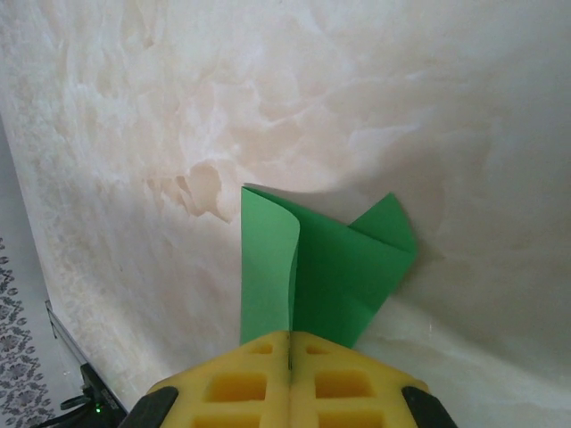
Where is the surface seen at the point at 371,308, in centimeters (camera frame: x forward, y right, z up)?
(11.2, 2.7, -2.9)

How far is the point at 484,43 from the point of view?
7.5 cm

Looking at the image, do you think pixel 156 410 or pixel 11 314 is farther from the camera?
pixel 11 314

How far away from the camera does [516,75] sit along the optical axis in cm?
7.2

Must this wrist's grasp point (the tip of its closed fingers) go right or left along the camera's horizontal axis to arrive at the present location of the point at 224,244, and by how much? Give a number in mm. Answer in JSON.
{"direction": "left", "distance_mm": 30}

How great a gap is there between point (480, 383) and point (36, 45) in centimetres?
39.1

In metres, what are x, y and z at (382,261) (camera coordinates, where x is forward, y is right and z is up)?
(0.104, 0.029, -0.013)

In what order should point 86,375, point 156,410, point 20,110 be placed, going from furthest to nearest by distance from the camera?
1. point 86,375
2. point 20,110
3. point 156,410

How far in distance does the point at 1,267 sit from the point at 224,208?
62.1 centimetres

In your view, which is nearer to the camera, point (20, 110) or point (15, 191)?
point (20, 110)

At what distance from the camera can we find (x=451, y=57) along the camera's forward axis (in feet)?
0.263

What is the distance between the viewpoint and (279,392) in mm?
62

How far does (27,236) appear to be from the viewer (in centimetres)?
59.8

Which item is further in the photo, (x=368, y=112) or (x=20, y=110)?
(x=20, y=110)

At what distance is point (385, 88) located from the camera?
9.3 cm

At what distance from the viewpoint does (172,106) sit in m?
0.170

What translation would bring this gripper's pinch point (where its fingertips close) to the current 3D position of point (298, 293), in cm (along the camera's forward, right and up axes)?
(4.0, 0.4, 0.6)

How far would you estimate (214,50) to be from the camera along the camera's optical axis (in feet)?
0.452

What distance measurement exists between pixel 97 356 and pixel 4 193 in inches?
13.25

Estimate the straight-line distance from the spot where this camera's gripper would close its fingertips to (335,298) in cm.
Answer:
3.3

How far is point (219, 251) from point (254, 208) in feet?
0.137

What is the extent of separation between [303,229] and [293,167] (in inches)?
0.88

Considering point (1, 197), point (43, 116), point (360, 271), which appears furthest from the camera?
point (1, 197)

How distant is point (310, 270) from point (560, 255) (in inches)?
2.86

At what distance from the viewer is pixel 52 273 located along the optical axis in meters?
0.512

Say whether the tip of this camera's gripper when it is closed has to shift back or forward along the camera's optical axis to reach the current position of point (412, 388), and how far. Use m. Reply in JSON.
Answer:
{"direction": "back", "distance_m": 0.030}

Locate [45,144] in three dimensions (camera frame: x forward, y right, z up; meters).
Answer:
(0.360, -0.249, 0.077)
